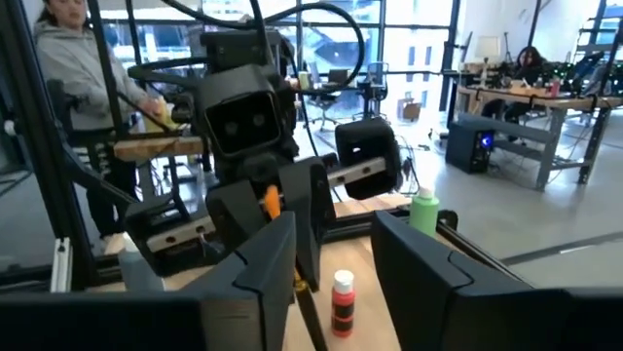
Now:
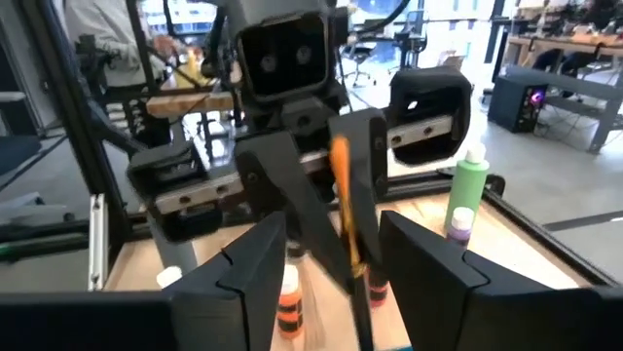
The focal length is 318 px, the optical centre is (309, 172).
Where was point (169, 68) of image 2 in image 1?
[138, 113]
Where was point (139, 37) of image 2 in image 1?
[110, 83]
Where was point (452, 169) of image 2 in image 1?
[410, 205]
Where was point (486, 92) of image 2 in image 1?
[442, 136]
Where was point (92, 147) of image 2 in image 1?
[64, 190]
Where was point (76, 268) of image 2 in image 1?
hidden
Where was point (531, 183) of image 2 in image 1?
[489, 220]
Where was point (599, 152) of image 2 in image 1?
[544, 190]
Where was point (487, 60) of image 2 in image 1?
[441, 108]
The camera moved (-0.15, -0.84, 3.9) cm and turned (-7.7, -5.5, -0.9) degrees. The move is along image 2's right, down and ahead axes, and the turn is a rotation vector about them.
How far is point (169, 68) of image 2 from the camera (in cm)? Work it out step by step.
Match in image 1: (138, 113)
Lens distortion: small
Without the rotation = (138, 113) rotated by (7.7, 5.5, 0.9) degrees = (172, 69)
Parallax in x = 172 - 169 = 3 px, too small to triangulate
Estimated depth ≈ 167.2 cm
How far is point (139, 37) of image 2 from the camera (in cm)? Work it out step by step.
Match in image 1: (110, 83)
Lens distortion: small
Without the rotation = (110, 83) rotated by (7.7, 5.5, 0.9) degrees = (144, 38)
Parallax in x = 144 - 139 = 5 px, too small to triangulate
Estimated depth ≈ 142.8 cm
